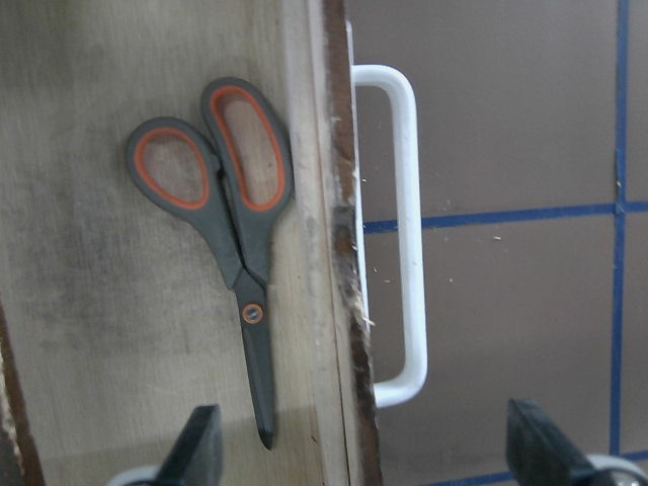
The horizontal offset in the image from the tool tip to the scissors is 0.059 m left.
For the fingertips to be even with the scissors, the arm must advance 0.086 m.
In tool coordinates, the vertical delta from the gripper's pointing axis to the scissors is 0.059 m up.
